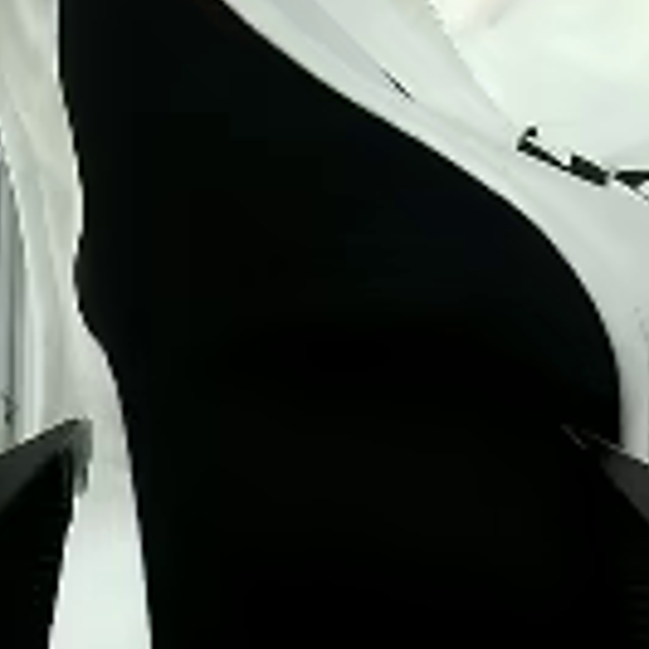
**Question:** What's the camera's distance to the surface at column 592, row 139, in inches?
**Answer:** approximately 18.1 inches

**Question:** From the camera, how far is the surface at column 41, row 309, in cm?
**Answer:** approximately 58.1 centimeters

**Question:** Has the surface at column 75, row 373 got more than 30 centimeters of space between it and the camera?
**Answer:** yep

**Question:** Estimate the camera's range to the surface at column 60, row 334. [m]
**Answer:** approximately 0.563 meters

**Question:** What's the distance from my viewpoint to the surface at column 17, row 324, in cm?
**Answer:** approximately 58.3 centimeters

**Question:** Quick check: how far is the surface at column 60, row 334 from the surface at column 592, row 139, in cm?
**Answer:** approximately 27.6 centimeters

